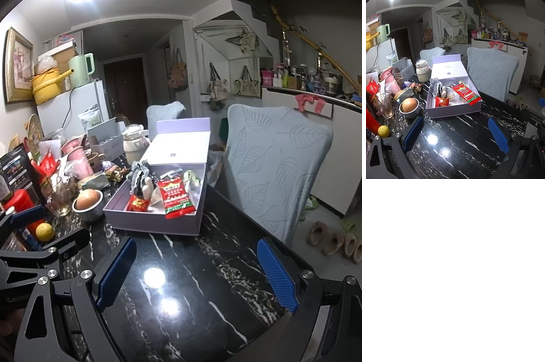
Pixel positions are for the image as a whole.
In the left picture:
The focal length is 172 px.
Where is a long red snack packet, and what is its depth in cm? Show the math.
Pixel: (176, 198)
Edge pixels: (162, 197), (185, 191)
Size in pixels = sqrt((185 - 162)**2 + (197 - 191)**2) = 24 px
Physical size ~ 5.3 cm
Depth = focal length * physical size / size in pixels = 172 * 5.3 / 24 = 38.0 cm
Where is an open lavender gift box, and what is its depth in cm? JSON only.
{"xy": [156, 220], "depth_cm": 34.4}
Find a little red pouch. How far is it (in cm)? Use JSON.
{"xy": [138, 205], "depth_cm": 40.2}
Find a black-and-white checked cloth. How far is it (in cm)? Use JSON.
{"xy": [139, 174], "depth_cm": 44.1}
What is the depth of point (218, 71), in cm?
188.7
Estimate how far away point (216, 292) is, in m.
0.24
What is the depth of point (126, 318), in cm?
20.6
